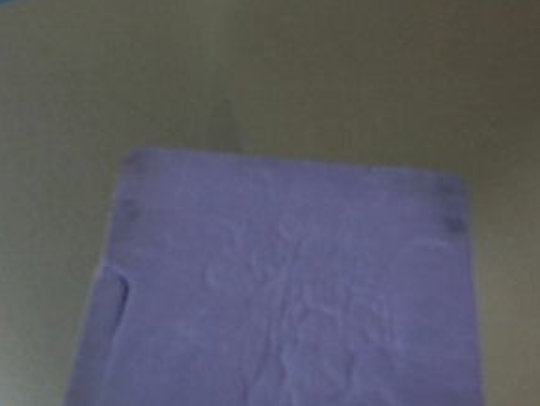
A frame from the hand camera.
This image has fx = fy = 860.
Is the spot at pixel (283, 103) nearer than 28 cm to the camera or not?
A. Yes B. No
A
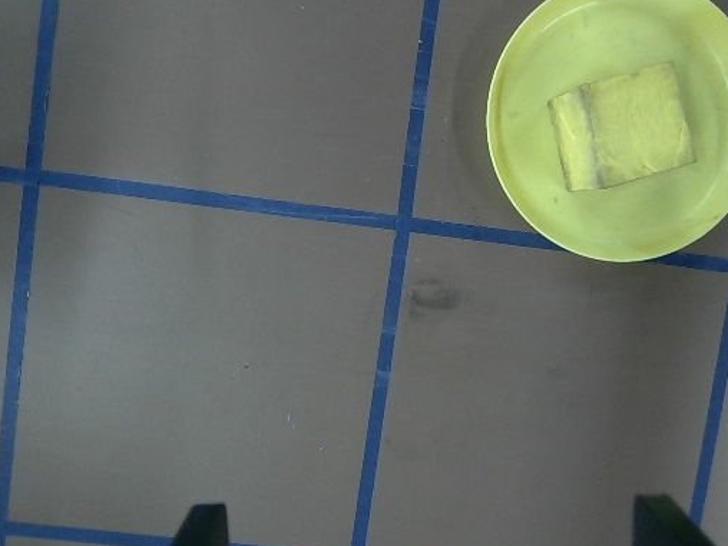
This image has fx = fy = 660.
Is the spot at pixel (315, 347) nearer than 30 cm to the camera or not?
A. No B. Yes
A
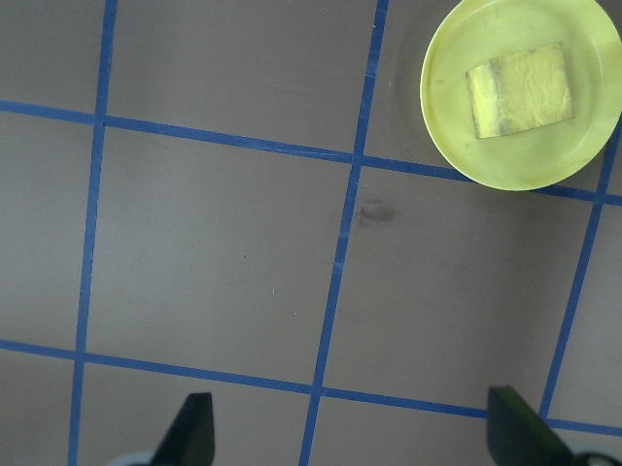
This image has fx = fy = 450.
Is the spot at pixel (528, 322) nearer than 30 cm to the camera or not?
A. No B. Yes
A
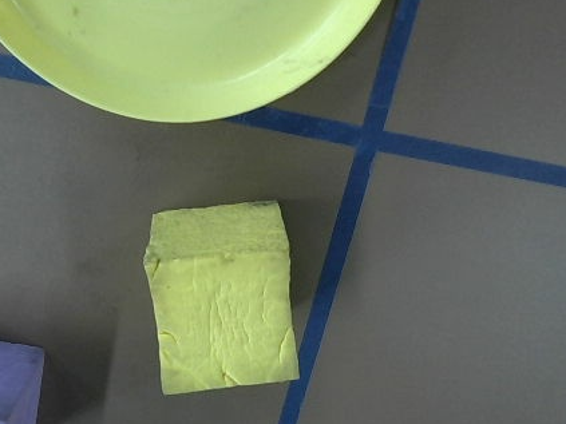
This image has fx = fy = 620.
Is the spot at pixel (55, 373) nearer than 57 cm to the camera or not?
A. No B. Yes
B
